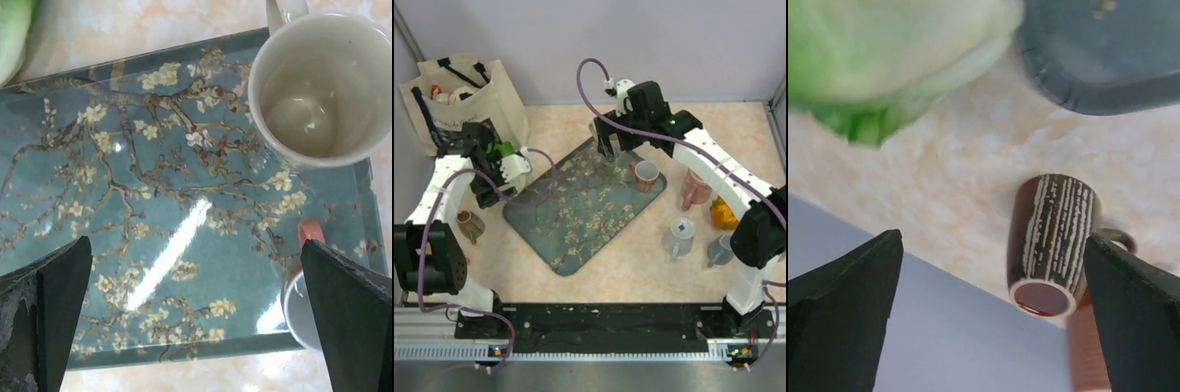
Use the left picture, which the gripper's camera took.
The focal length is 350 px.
1. Should the hand be moved left or right to match up with the cream mug at x=327, y=81?
right
2. what's the forward distance to the cream mug at x=327, y=81 from the fingertips along the gripper's pointing direction
Use meters. A rough figure will do. Just the number.
0.18
